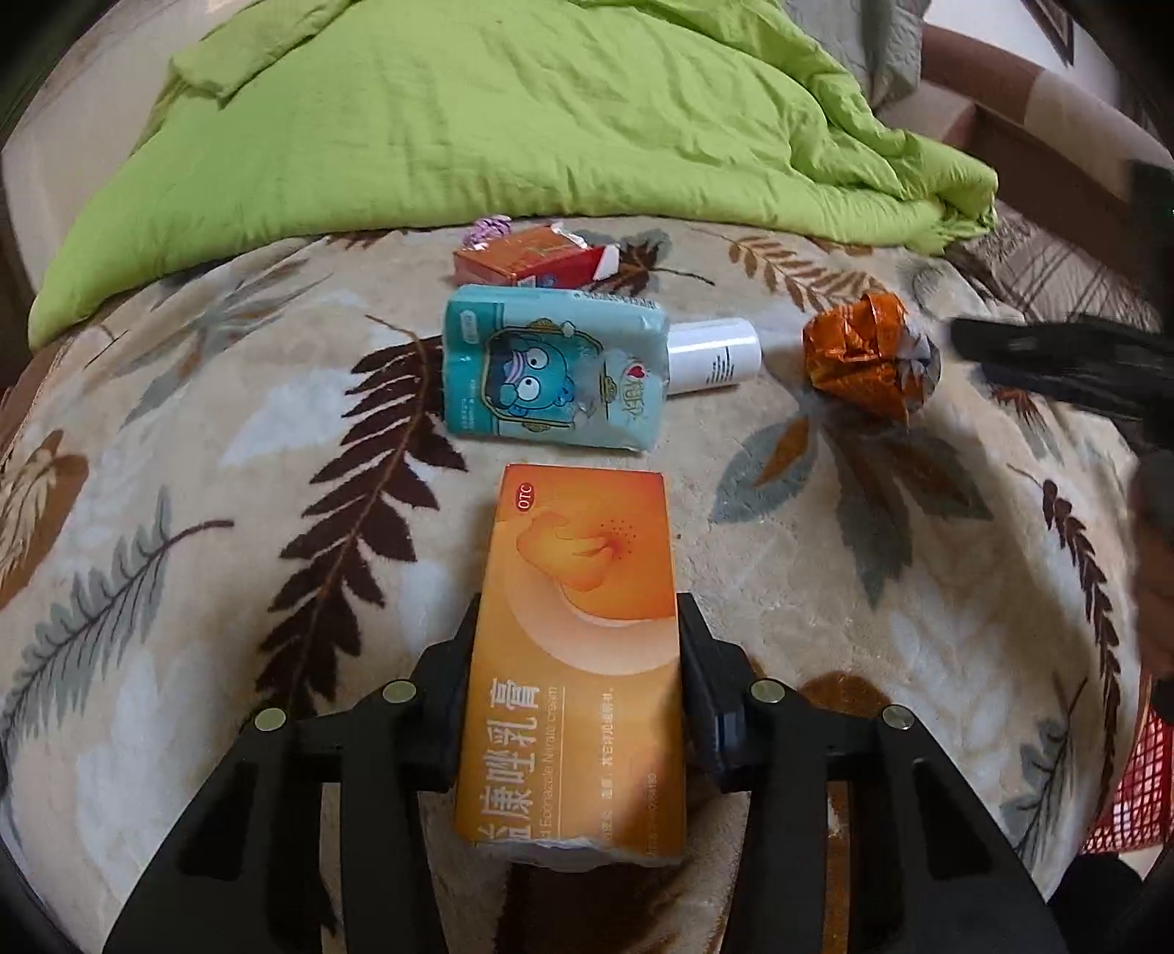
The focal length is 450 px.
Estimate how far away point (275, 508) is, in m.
0.130
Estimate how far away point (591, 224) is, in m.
0.316
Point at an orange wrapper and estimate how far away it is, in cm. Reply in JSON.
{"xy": [862, 352], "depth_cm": 17.9}
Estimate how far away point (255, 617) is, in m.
0.108
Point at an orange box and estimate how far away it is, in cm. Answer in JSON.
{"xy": [572, 756], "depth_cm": 7.7}
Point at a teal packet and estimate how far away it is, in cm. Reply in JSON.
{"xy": [560, 365], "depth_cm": 15.0}
